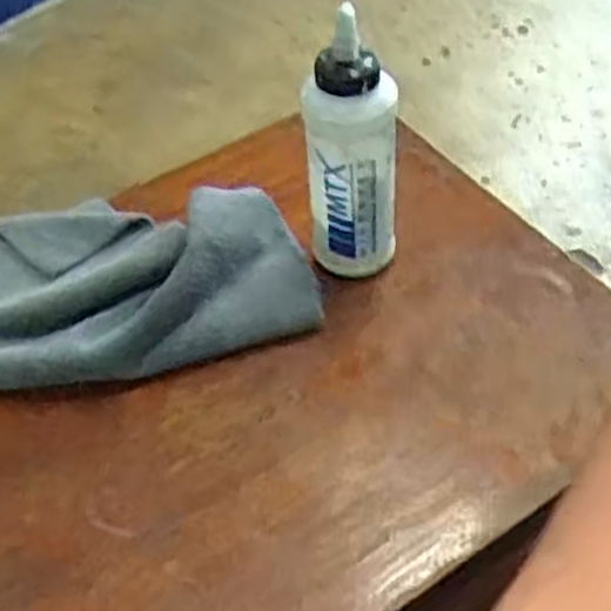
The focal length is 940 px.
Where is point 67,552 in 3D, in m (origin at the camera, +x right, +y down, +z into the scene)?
(-0.136, 0.142, 0.548)

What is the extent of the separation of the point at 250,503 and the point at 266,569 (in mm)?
43

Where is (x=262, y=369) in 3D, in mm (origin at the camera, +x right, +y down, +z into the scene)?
(-28, 41, 610)

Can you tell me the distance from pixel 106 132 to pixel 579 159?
75.7 centimetres

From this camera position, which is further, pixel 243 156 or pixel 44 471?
pixel 243 156

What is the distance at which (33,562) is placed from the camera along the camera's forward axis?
0.546 metres

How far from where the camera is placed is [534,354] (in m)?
0.619

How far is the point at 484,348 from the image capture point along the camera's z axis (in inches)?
24.55

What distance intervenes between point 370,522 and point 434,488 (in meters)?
0.043

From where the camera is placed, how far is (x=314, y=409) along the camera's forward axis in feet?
1.947

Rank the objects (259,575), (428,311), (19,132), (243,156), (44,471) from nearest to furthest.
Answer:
(259,575) < (44,471) < (428,311) < (243,156) < (19,132)

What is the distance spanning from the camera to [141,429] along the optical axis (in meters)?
0.597

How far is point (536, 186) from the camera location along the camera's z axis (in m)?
1.389

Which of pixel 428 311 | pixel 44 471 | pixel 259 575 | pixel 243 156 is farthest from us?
pixel 243 156

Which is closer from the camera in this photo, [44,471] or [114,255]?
[44,471]

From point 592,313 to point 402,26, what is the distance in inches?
45.97

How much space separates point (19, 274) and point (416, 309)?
283mm

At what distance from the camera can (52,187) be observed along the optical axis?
1481 mm

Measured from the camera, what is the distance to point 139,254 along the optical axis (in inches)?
25.19

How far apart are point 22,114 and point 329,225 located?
3.540ft

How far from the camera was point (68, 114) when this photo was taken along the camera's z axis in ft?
5.105

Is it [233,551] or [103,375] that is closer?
[233,551]

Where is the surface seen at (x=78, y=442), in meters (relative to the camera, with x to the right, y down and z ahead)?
(-0.141, 0.085, 0.592)
